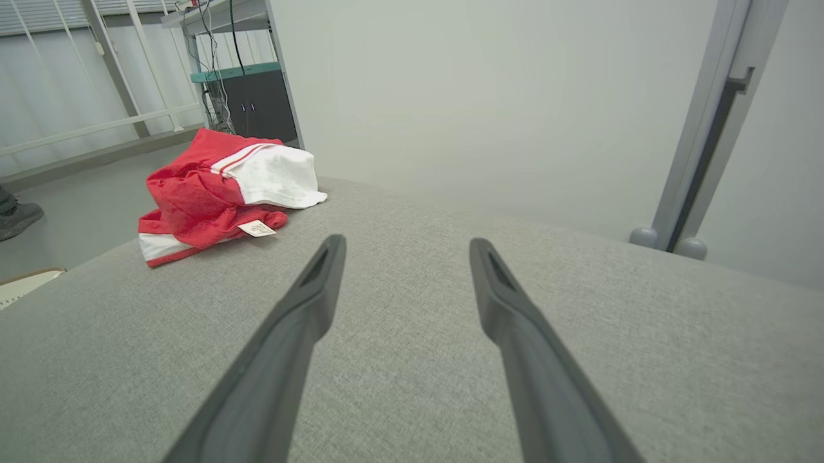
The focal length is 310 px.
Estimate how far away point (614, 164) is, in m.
0.520
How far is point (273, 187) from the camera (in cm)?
38.8
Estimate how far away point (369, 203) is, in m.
0.437
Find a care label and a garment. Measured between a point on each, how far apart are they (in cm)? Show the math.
Care label: at (255, 227), depth ≈ 34.1 cm
Garment: at (230, 185), depth ≈ 33.6 cm
Difference in the image plane ≈ 5.2 cm
Depth difference = 34.1 − 33.6 = 0.5 cm
Straight-line distance = √(difference in the image plane² + depth difference²) = √(5.2² + 0.5²) = 5.2 cm
